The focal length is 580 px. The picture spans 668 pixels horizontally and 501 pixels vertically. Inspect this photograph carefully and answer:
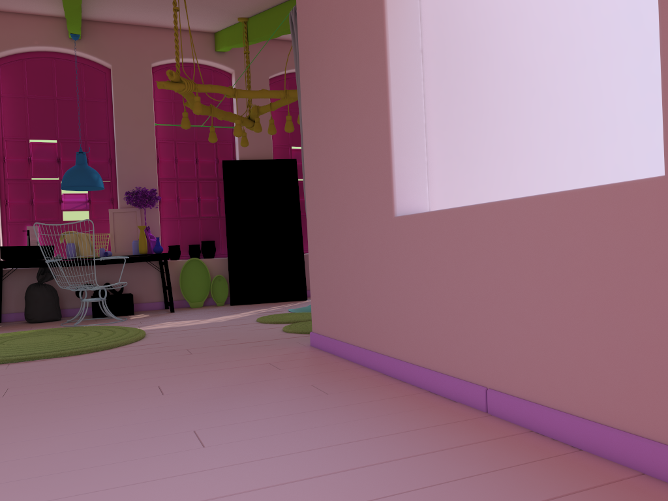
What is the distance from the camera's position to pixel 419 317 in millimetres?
3072

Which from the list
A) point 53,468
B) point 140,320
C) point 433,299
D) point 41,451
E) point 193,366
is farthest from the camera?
point 140,320

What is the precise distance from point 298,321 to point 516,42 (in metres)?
3.49

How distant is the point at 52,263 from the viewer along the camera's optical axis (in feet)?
23.9

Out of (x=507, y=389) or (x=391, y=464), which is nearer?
(x=391, y=464)

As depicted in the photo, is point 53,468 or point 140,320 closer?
point 53,468

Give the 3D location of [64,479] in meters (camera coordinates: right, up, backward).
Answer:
(-0.94, -0.78, -2.02)

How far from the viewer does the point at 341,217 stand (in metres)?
3.94

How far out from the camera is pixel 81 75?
827 cm

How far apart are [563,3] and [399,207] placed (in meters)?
1.92

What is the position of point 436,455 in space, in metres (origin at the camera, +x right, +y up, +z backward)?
(0.37, -0.71, -2.08)

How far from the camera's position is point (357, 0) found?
11.7ft

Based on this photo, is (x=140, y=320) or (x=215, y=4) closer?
(x=215, y=4)

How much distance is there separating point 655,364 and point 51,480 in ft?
6.69

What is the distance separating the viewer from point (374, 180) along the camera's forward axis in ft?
11.4

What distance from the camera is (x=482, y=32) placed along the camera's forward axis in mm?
3607

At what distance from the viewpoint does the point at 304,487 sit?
1852 mm

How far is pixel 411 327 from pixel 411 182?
0.83 metres

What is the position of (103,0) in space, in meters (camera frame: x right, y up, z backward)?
(-2.53, 2.82, -6.36)

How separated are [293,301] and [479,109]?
5.53 meters

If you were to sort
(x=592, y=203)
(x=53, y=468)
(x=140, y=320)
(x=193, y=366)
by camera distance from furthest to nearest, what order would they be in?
(x=140, y=320), (x=193, y=366), (x=53, y=468), (x=592, y=203)

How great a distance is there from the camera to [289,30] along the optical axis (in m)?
5.85

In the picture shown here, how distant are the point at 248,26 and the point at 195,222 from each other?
3.13 metres
